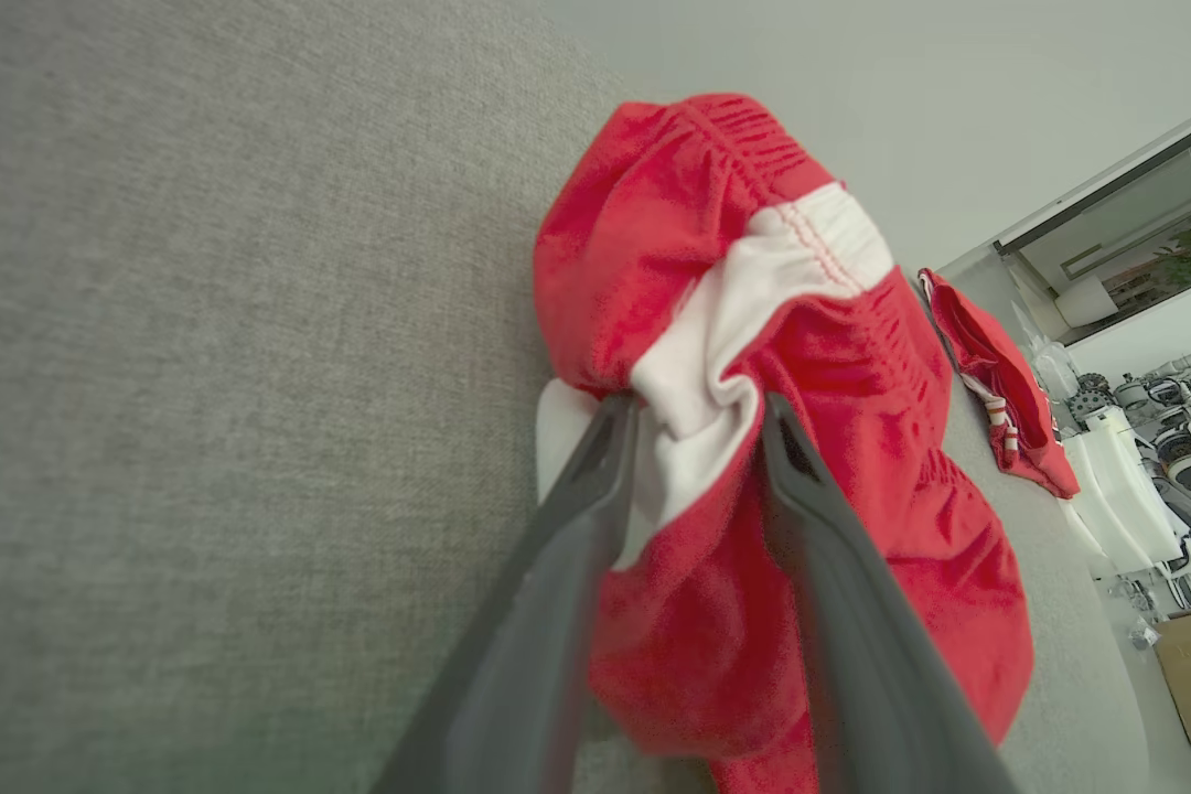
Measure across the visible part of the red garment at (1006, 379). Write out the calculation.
Actual size ≈ 4.2 cm
Opposite edges: (976, 393), (1030, 369)
Apparent size = √((1030 − 976)² + (393 − 369)²) = 59 px
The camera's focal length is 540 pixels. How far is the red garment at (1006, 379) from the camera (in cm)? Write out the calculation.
Distance from the camera = focal length × actual size ÷ apparent size = 540 × 4.2 ÷ 59 = 38.4 cm
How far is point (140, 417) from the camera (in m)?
0.081
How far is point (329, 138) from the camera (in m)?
0.127
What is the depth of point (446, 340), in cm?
12.3
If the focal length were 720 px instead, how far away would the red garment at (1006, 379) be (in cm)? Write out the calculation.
Distance from the camera = focal length × actual size ÷ apparent size = 720 × 4.2 ÷ 59 = 51.3 cm
